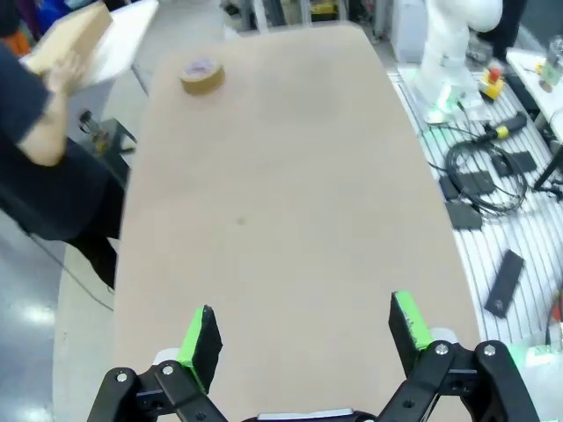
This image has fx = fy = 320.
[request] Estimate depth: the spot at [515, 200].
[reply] about 24.9 inches
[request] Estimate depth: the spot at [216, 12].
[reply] about 105.1 inches
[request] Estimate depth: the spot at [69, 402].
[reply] about 45.8 inches
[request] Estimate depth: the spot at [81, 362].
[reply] about 50.0 inches
